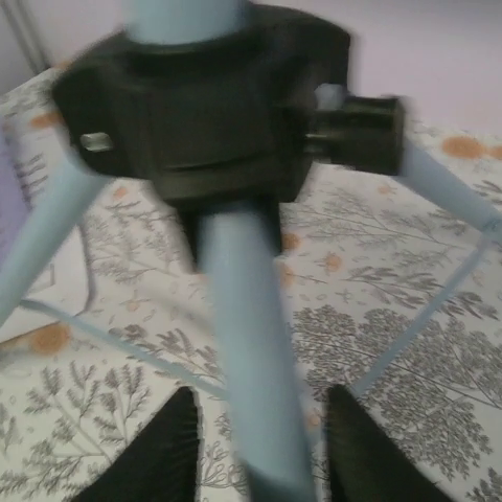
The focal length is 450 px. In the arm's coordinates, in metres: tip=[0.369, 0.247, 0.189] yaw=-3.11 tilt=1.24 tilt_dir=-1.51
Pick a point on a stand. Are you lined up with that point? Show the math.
Stand: at (198, 115)
Spot straight below the gripper: (266, 414)
Error right in the image ≈ -0.005 m
Error up in the image ≈ 0.022 m
Image right, in the arm's axes = (cos(yaw), sin(yaw)) = (cos(-3.11), sin(-3.11)) = (-1.000, -0.032)
Image up, in the arm's axes = (-sin(yaw), cos(yaw)) = (0.032, -1.000)
Move = error right × image right + error up × image up = -0.005 × (-1.000, -0.032) + 0.022 × (0.032, -1.000) = (0.006, -0.022) m
Target = tip + move = (0.369, 0.247) + (0.006, -0.022) = (0.375, 0.225) m
Length of the move = √(0.006² + (-0.022)²) = 0.023 m
Lined up (within 0.02 m)? 0.023 ≥ 0.02, so no
